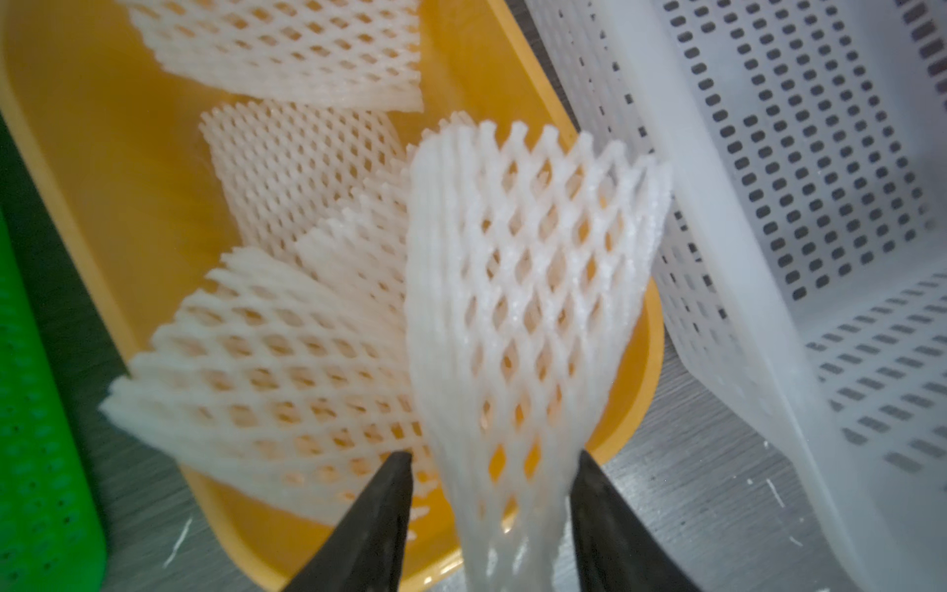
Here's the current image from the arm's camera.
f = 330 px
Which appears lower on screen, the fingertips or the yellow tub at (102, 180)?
the fingertips
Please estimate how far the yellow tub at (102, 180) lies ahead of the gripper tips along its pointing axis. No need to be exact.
approx. 6 centimetres
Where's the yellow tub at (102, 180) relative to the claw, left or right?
left
